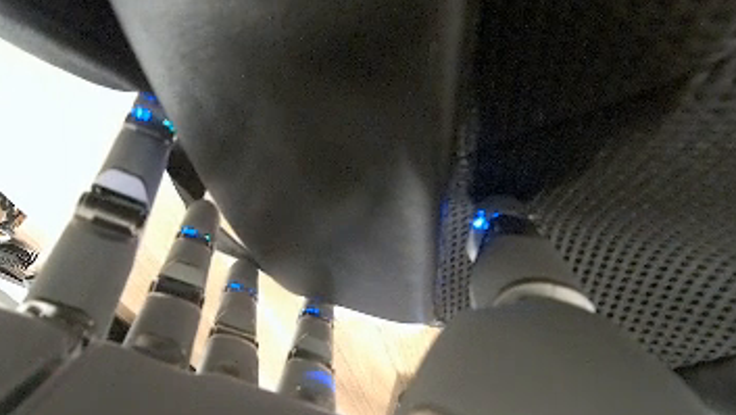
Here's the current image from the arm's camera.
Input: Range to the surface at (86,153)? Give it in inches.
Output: 11.6
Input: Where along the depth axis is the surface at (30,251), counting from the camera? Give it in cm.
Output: 71.3
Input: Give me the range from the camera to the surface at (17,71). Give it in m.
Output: 0.251
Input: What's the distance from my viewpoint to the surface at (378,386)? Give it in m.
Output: 0.417
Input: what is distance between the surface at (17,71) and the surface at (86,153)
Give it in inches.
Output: 2.3
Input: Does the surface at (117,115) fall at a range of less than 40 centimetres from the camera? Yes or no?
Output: Yes.
